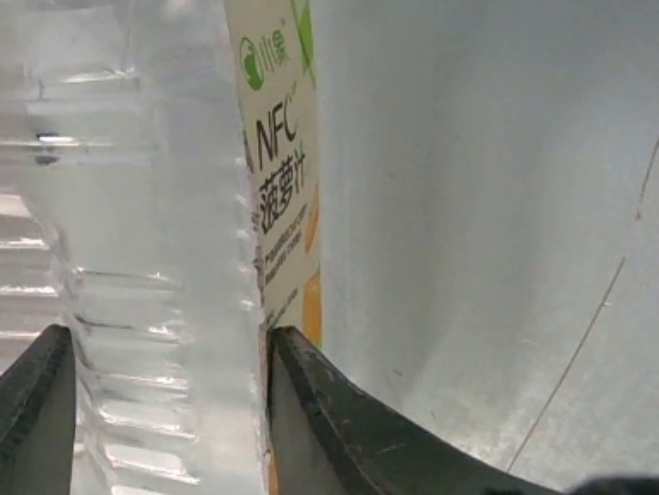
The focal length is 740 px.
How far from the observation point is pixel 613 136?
0.148 m

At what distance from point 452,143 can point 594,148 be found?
0.028 metres

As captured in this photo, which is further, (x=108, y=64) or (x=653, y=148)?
(x=653, y=148)

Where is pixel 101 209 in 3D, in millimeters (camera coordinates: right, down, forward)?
(-41, -7, 128)

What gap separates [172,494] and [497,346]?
80mm

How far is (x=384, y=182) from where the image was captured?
0.585ft

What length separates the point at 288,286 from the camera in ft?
0.461

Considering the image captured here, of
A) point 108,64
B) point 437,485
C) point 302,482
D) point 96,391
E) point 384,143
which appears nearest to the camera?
point 437,485

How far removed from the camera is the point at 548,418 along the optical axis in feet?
0.582

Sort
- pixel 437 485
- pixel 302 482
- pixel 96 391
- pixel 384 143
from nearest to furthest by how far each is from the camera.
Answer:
pixel 437 485, pixel 302 482, pixel 96 391, pixel 384 143

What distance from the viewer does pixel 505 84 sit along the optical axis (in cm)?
15.4

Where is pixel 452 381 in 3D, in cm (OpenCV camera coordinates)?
(2.9, 3.3, 18.9)

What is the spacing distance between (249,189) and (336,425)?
0.046 meters

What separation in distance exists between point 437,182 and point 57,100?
0.282ft

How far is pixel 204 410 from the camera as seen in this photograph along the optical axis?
139 mm

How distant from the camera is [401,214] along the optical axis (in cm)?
17.9

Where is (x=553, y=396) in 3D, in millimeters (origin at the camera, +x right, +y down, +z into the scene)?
(48, 33, 175)

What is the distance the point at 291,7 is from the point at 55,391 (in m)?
0.078

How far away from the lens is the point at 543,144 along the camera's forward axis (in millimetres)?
155

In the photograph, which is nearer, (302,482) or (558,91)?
(302,482)

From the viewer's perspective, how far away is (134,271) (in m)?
0.132

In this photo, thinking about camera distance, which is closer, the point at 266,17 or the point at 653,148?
the point at 266,17

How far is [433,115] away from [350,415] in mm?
86
